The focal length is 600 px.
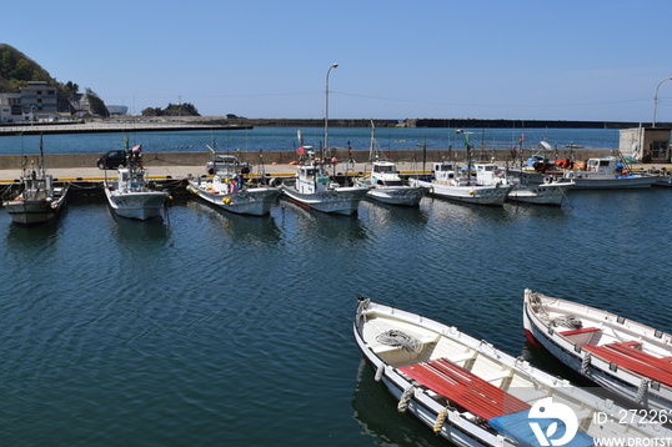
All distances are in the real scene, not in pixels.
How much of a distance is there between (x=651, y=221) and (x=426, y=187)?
701 inches

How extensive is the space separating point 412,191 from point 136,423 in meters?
38.3

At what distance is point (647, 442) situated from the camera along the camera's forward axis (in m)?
14.0

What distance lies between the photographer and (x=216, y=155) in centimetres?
6546

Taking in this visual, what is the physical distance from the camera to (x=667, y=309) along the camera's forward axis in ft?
86.6

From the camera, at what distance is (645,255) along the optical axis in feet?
120

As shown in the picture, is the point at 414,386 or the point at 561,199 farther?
the point at 561,199

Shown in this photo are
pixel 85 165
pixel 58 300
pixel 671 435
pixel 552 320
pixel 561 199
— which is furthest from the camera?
pixel 85 165

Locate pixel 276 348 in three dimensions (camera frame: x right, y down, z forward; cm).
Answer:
(-216, 455, 2162)

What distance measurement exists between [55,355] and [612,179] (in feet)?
197

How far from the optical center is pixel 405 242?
1550 inches

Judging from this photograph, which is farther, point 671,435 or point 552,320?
point 552,320

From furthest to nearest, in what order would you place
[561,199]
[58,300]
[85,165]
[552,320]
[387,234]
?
[85,165]
[561,199]
[387,234]
[58,300]
[552,320]

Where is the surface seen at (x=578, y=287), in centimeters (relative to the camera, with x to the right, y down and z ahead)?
(1165, 310, 2946)

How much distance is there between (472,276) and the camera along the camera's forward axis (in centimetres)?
3101

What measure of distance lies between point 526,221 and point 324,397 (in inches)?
1311

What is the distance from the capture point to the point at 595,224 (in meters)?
46.9

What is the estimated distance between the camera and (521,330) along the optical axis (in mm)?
23710

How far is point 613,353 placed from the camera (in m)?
18.8

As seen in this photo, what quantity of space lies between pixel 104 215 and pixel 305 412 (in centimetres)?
3649

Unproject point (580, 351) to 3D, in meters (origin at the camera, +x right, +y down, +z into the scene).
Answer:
(7.53, 3.97, 18.90)

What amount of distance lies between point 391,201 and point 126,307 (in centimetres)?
3098
